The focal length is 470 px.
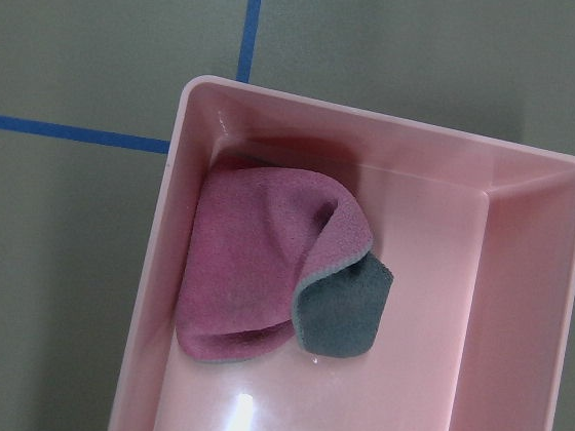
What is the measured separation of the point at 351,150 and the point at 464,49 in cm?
13.7

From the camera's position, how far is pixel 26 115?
14.10 inches

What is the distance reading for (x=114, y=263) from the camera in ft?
1.173

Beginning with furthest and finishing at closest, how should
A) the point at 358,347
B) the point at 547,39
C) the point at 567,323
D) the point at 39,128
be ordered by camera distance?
the point at 547,39 → the point at 39,128 → the point at 358,347 → the point at 567,323

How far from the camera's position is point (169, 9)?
14.53 inches

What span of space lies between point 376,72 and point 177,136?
187 millimetres

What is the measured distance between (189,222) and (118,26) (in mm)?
165

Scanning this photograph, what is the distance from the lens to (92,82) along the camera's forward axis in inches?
14.27

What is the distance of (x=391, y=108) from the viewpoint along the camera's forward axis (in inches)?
14.85

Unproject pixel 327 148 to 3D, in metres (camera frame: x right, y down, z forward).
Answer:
(0.029, -0.049, 0.346)

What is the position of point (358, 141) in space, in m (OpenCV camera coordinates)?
(0.048, -0.050, 0.318)

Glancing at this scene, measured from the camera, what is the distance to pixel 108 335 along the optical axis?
0.355m

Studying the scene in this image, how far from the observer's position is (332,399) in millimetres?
361

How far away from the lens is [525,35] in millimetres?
388

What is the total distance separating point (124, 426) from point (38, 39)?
0.287 m

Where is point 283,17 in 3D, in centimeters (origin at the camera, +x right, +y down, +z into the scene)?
(-0.3, -15.5, 37.5)

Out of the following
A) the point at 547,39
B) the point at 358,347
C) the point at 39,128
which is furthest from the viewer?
the point at 547,39

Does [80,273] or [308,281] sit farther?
[80,273]

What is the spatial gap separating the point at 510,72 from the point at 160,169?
0.951ft

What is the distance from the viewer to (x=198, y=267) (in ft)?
1.116

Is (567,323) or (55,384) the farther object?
(55,384)

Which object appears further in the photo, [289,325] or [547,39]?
[547,39]

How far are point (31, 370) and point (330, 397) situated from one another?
0.224m
